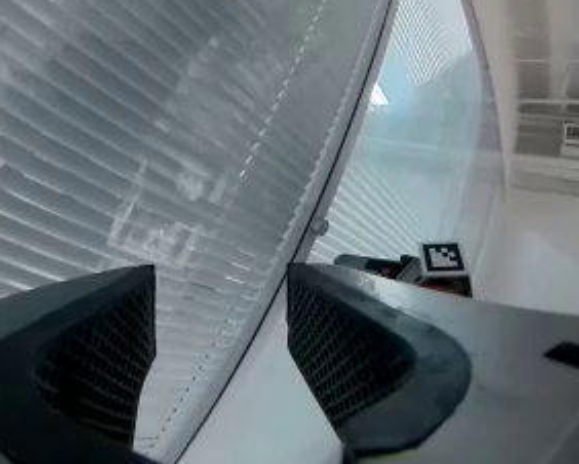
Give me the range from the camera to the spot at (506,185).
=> 2.753 meters
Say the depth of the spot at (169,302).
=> 0.404 meters
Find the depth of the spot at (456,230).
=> 1.402 meters
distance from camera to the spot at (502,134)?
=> 2.010 meters
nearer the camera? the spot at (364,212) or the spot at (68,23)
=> The spot at (68,23)
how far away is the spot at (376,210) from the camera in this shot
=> 0.718 meters
